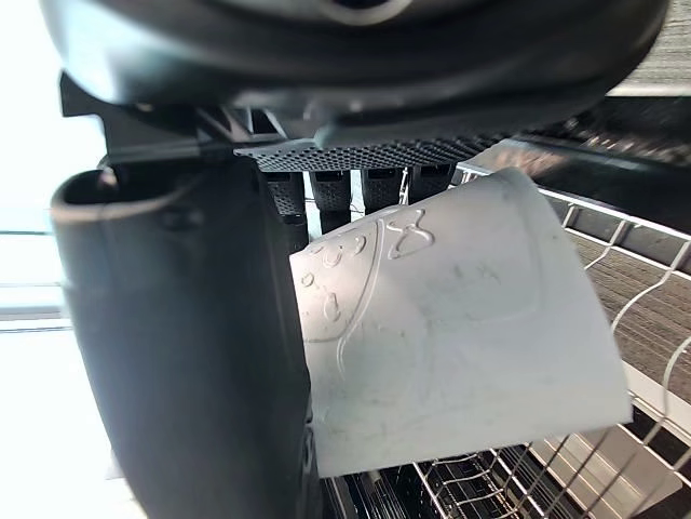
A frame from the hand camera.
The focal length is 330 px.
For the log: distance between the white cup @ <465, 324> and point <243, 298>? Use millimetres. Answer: 49 mm.
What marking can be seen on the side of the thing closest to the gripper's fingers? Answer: It has raised lines, including a curve, small rounded bumps and a shape like a figure 8.
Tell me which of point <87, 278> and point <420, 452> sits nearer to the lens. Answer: Point <87, 278>.
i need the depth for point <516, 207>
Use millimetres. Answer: 76 mm.
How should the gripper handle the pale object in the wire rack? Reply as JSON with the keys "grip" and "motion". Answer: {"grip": "hold the wall gently but firmly so it is not squashed", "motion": "lift it slowly clear of the wires before moving sideways"}
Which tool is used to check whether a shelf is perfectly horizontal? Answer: A spirit level
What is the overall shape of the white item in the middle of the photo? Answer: A tapered cylinder
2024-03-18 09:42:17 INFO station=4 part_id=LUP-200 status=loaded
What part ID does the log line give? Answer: The part ID in the log line is LUP-200.
